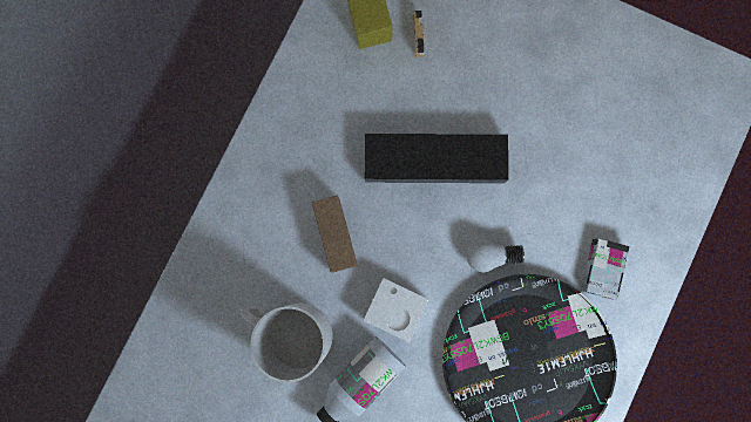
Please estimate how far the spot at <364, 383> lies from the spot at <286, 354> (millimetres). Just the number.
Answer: 123
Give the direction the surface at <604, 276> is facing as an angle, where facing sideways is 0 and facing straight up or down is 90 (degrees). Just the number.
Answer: 90
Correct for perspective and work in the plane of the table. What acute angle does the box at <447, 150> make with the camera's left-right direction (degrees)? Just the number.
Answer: 1
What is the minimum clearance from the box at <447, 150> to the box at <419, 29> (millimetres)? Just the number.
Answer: 122
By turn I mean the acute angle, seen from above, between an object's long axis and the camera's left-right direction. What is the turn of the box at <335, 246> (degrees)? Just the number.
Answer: 74
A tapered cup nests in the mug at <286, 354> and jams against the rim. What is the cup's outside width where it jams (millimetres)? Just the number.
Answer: 86
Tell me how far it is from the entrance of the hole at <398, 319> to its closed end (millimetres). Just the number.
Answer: 5
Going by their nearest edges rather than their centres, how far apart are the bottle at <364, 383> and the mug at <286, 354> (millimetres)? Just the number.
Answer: 29
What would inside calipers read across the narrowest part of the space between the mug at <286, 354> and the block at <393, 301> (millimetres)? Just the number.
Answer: 46
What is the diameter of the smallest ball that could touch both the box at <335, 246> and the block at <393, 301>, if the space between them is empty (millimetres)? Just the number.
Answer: 39
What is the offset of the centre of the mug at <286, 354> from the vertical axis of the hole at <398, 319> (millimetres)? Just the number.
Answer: 139
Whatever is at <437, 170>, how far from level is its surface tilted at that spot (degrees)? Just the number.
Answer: 0
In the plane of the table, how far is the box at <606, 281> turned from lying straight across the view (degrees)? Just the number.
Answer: 75
